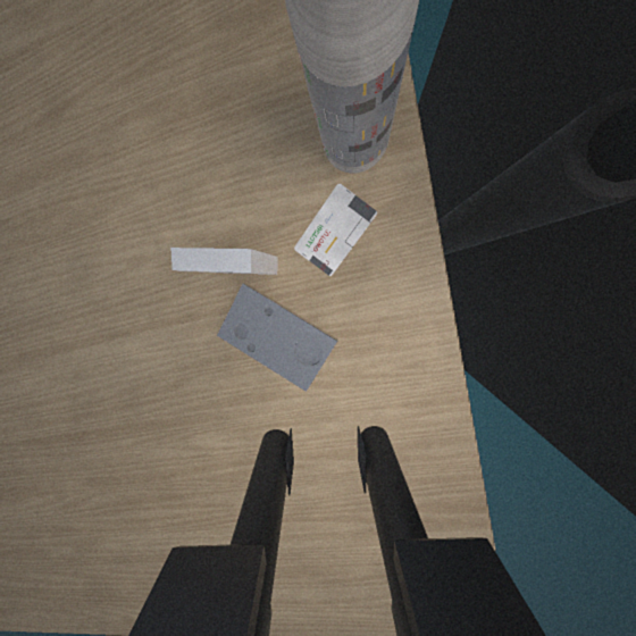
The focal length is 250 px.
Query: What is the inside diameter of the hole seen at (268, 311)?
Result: about 1 cm
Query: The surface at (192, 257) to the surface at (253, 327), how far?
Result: about 11 cm
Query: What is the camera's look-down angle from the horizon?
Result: about 78°
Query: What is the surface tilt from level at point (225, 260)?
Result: about 0°
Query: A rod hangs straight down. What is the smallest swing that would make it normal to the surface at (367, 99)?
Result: about 90°
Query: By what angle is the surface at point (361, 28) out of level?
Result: about 62°
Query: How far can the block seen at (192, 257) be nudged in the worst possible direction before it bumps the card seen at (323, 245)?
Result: about 2 cm
